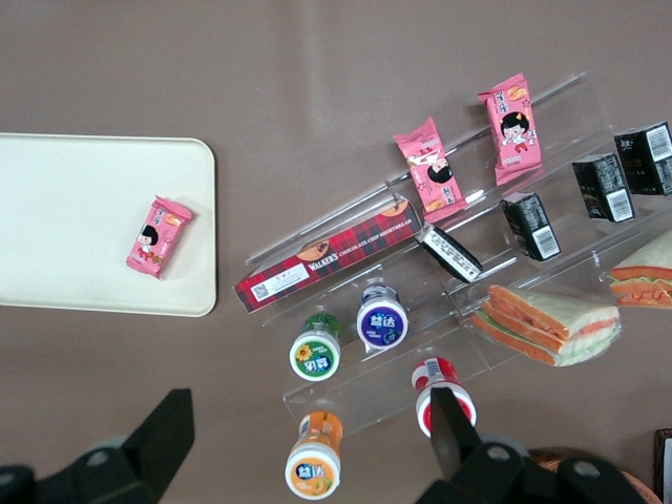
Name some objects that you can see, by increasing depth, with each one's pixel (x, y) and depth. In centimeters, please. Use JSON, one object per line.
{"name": "wrapped sandwich", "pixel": [552, 330], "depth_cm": 34.5}
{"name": "wrapped sandwich", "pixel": [644, 278], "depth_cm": 39.2}
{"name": "small plastic bottle", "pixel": [313, 466], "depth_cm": 39.8}
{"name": "small black box", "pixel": [645, 154], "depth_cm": 42.2}
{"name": "small black box", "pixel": [605, 192], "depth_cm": 42.2}
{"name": "small black box", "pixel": [525, 213], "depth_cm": 43.2}
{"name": "small plastic bottle", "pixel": [382, 321], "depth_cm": 43.4}
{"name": "small plastic bottle", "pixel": [315, 354], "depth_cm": 44.5}
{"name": "red plaid cookie box", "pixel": [326, 256], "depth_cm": 48.7}
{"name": "pink snack packet", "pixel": [508, 104], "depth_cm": 48.8}
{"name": "pink snack packet", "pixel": [431, 171], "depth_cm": 50.6}
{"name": "pink snack packet", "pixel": [156, 239], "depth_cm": 57.5}
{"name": "clear plastic display rack", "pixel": [467, 366], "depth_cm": 61.0}
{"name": "white rectangular tray", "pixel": [72, 209], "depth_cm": 61.3}

